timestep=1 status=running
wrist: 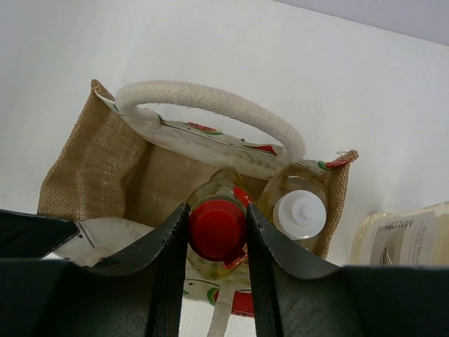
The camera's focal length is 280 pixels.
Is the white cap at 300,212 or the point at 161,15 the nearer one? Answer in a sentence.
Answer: Pretty sure it's the white cap at 300,212.
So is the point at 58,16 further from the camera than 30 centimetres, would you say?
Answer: Yes.
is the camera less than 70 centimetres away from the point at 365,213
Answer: Yes.
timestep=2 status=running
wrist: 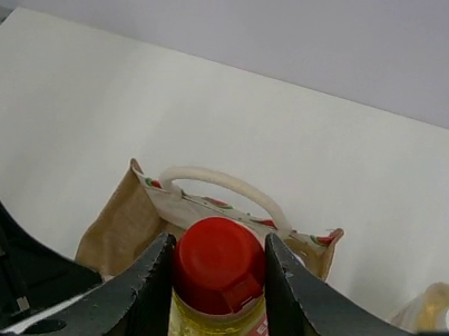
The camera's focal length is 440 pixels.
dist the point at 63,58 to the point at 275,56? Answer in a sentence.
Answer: I get 34.5 centimetres.
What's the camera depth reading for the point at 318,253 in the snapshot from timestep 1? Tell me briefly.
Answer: Around 19.1 centimetres.
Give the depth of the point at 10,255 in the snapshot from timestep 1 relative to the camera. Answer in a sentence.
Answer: It's 18.1 centimetres away.
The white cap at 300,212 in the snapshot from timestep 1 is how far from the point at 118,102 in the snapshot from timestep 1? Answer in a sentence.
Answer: That's roughly 11.8 centimetres.
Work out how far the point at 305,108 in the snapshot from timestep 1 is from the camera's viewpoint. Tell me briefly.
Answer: About 38.2 centimetres.
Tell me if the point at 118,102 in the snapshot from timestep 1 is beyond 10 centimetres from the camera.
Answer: Yes.
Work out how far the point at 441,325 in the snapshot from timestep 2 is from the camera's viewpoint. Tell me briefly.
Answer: About 32.8 centimetres.
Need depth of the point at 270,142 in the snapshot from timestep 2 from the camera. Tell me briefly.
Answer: 62.0 centimetres, roughly.
